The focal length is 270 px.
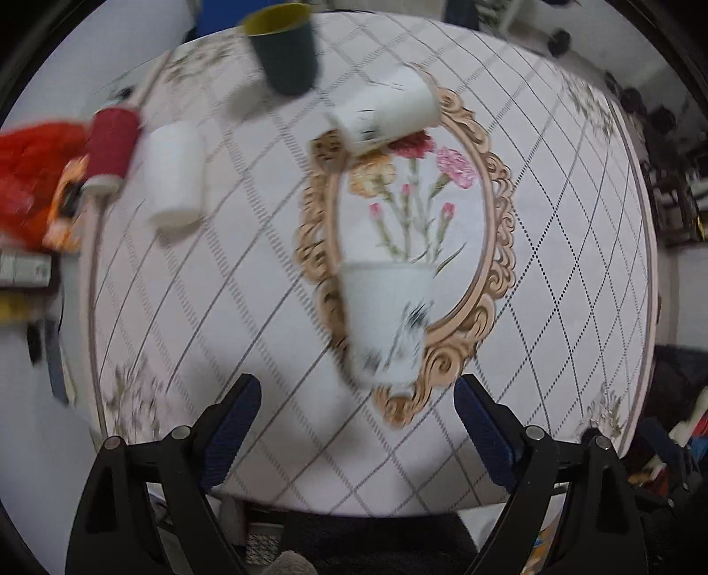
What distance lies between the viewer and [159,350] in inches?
9.57

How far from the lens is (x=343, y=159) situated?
0.848 feet

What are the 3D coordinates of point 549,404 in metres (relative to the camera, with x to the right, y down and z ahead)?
(0.238, 0.125, 0.254)

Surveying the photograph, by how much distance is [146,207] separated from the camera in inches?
9.81

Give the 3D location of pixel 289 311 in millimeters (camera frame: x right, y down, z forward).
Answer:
(-62, 9, 249)

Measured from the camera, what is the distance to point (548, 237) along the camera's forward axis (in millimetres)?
262

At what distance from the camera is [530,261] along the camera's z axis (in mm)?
260

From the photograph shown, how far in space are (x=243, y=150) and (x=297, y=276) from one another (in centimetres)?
16.5

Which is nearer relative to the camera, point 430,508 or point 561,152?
point 430,508

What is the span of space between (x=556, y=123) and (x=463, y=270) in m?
0.333

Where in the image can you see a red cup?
(109, 148)

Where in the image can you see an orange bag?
[31, 177]

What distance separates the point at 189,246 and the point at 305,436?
0.232 m

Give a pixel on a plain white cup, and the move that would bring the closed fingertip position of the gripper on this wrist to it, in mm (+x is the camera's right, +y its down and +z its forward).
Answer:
(174, 177), offset (-208, -179, 108)

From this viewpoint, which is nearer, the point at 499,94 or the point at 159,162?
the point at 159,162

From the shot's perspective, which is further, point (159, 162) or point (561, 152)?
point (561, 152)

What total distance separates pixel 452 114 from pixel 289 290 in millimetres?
288

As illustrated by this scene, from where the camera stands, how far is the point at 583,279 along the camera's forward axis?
0.862 ft

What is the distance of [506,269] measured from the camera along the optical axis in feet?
0.847

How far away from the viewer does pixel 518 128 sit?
0.268 m
